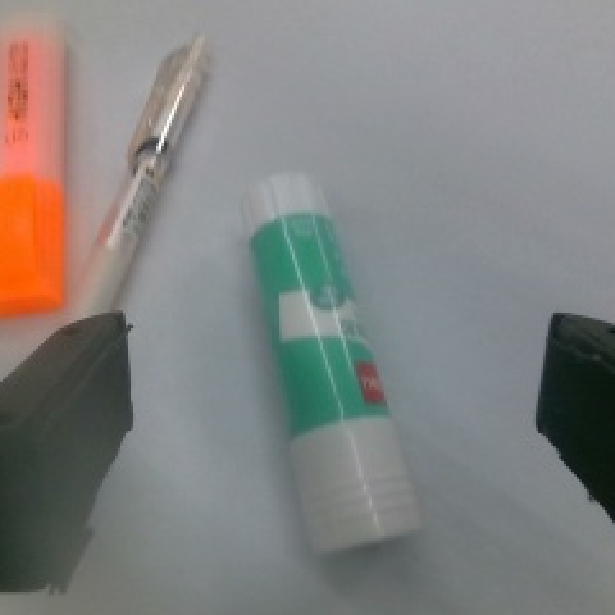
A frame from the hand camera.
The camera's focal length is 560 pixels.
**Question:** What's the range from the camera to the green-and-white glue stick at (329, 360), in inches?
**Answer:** 5.1

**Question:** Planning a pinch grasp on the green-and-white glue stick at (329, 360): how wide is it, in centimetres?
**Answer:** 2.2

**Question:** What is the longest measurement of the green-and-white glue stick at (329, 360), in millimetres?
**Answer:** 94

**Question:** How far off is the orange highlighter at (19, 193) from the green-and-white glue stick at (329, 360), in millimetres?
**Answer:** 105

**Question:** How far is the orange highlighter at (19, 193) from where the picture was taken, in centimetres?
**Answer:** 16.4

